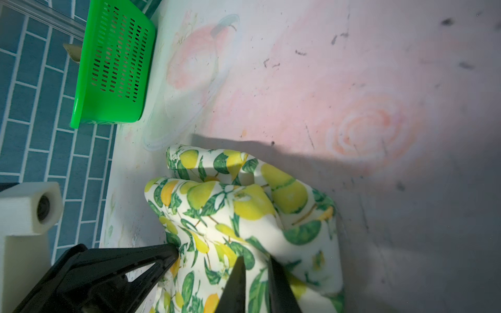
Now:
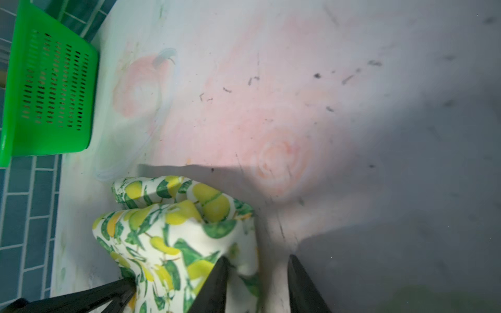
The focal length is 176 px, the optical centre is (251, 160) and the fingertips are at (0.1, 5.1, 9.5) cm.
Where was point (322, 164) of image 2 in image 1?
[443, 140]
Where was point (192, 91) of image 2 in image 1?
[255, 57]
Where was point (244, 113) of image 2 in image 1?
[322, 78]
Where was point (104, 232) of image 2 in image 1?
[157, 198]
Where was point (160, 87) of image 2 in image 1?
[217, 57]
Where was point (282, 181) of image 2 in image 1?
[372, 159]
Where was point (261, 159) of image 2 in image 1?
[342, 131]
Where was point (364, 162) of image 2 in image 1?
out of view
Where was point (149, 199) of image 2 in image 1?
[203, 171]
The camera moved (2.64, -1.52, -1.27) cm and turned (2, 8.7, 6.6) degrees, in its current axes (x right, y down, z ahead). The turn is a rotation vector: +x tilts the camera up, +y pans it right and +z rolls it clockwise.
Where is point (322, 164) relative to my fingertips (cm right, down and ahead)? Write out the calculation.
In image 1: (443, 140)
Lens distortion: small
Without the rotation = (443, 140) rotated by (-2, -8.7, -6.6) degrees = (389, 131)
Parallax in x = 389 - 322 = 67 px
Pixels from centre = 389 - 251 = 138 px
Depth = (focal length * move right - pixels from centre * move ahead) / parallax = (176 * 2.64 - 138 * (-1.27)) / 67 = (464.64 - (-175.26)) / 67 = 639.9 / 67 = 9.6 cm
Right of the camera = (x - centre x) * depth / focal length = (322 - 251) * 9.6 / 176 = 3.9 cm
Down from the camera = (y - centre y) * depth / focal length = (164 - 160) * 9.6 / 176 = 0.2 cm
Offset = (right, down, depth) - fingertips = (3.9, 0.2, 9.6) - (0.1, 5.1, 9.5) = (3.8, -4.9, 0.1) cm
Between the fingers? no
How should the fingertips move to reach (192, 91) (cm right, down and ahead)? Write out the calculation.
In image 1: (255, 57)
Lens distortion: small
Without the rotation = (255, 57) rotated by (-2, -8.7, -6.6) degrees = (217, 66)
Parallax in x = 217 - 192 = 25 px
Pixels from centre = 217 - 251 = -34 px
Depth = (focal length * move right - pixels from centre * move ahead) / parallax = (176 * 2.64 - (-34) * (-1.27)) / 25 = (464.64 - 43.18) / 25 = 421.46 / 25 = 16.9 cm
Right of the camera: about -5.7 cm
Down from the camera: about -6.2 cm
Offset = (right, down, depth) - fingertips = (-5.7, -6.2, 16.9) - (0.1, 5.1, 9.5) = (-5.8, -11.3, 7.4) cm
Between the fingers? no
